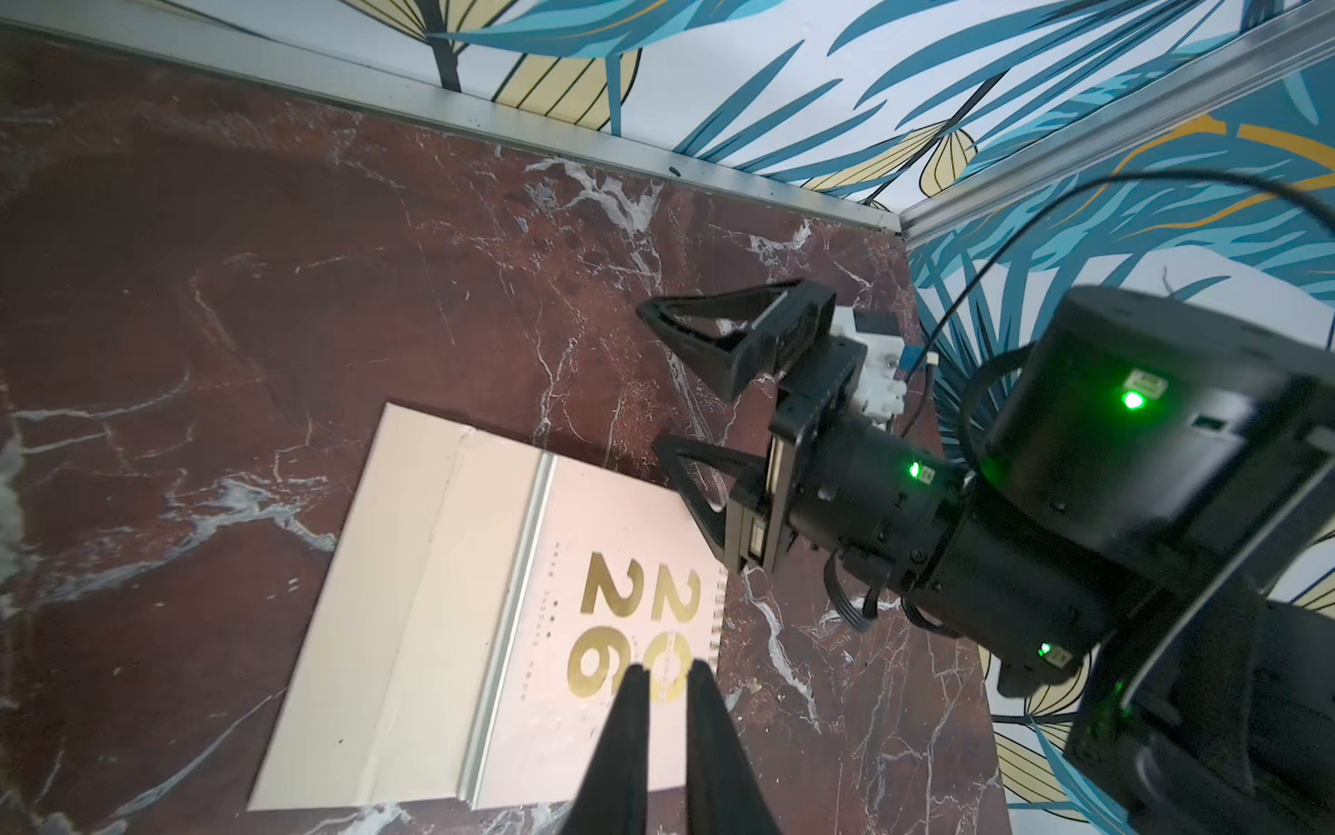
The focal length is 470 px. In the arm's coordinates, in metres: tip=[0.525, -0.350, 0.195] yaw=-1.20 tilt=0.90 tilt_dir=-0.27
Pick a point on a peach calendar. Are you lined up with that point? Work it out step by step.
Peach calendar: at (433, 614)
Going straight down, the gripper lands at: (459, 589)
Offset right in the image ≈ -0.009 m
Offset up in the image ≈ -0.010 m
Image right, in the arm's axes = (cos(yaw), sin(yaw)) = (cos(-1.20), sin(-1.20)) = (0.362, -0.932)
Image up, in the arm's axes = (-sin(yaw), cos(yaw)) = (0.932, 0.362)
Move = offset right × image right + offset up × image up = -0.009 × (0.362, -0.932) + (-0.010) × (0.932, 0.362) = (-0.013, 0.005) m
Goal = tip + move = (0.525, -0.350) + (-0.013, 0.005) = (0.512, -0.345) m
Distance to move = √((-0.013)² + 0.005²) = 0.014 m
Lined up (within 0.02 m)? 0.014 < 0.02, so yes
